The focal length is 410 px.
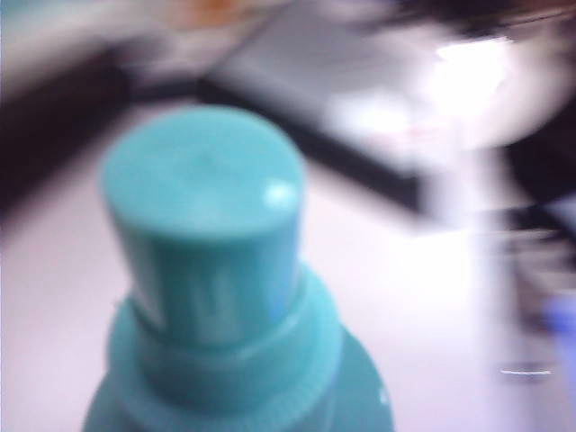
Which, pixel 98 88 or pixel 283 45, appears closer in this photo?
pixel 98 88

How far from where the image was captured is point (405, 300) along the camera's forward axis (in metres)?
0.295

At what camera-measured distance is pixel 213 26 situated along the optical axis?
433mm

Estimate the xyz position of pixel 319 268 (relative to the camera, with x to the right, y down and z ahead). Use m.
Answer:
(0.016, 0.036, 0.285)

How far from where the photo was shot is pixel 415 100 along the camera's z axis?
465 mm

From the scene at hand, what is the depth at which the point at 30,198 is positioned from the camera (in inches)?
9.08

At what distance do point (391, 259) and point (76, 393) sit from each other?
0.726 feet

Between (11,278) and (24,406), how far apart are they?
0.216 feet

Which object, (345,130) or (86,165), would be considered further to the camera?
(345,130)

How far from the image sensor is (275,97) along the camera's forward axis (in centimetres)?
37.4

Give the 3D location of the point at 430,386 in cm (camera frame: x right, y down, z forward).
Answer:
(8.4, 10.6, 25.6)

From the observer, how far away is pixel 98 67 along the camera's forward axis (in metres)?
0.265

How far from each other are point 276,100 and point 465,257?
0.710 ft

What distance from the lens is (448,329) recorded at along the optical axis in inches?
11.45

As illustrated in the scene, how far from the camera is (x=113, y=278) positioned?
0.229 m

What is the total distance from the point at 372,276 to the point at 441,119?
0.258 metres

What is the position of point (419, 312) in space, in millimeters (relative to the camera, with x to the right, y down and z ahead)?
(88, 68, 292)

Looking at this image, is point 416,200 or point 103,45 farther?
point 416,200

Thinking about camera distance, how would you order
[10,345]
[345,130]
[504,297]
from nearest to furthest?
[10,345] → [504,297] → [345,130]

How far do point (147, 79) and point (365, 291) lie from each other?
228 millimetres

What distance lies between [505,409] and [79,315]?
262 millimetres

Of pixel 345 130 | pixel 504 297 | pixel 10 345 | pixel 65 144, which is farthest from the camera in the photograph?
pixel 345 130

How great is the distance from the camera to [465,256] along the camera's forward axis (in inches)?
13.81
